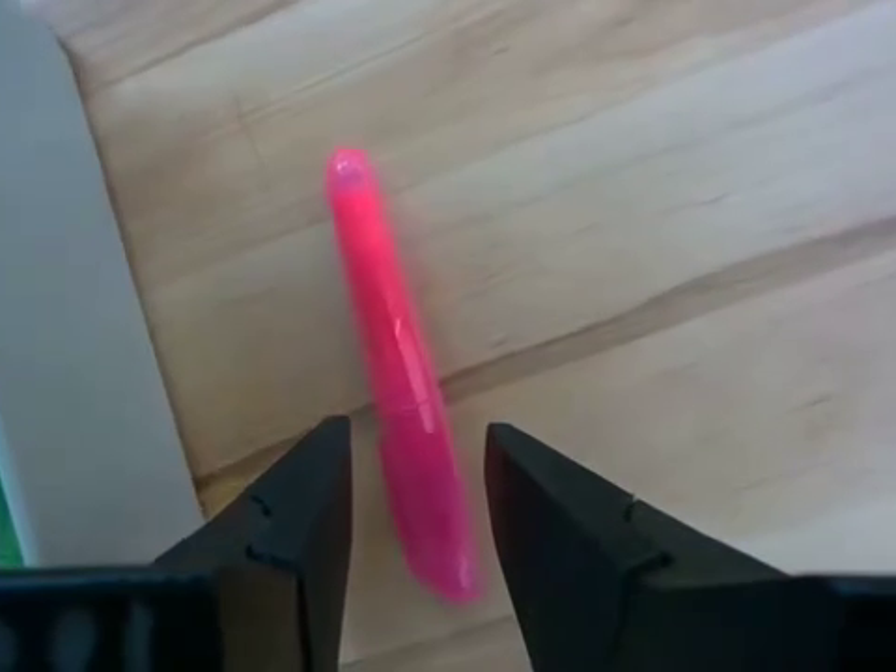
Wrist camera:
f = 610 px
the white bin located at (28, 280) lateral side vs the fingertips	Left.
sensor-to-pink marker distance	4in.
